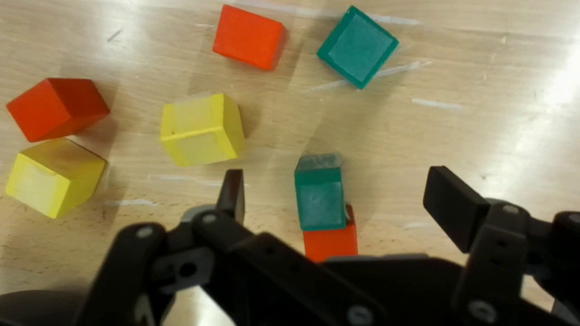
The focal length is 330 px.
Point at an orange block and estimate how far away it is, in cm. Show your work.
Position in the image: (248, 37)
Endpoints: (216, 27), (282, 50)
Size in the image = sqrt((282 - 216)^2 + (50 - 27)^2) = 70 px
Real size ≈ 4.3 cm
Distance from the camera = focal length * real size / size in the image = 330 * 4.3 / 70 = 20.3 cm
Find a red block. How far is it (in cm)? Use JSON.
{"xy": [331, 242], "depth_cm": 20.7}
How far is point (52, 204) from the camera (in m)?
0.22
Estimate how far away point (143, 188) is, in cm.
26.4
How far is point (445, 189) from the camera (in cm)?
14.8
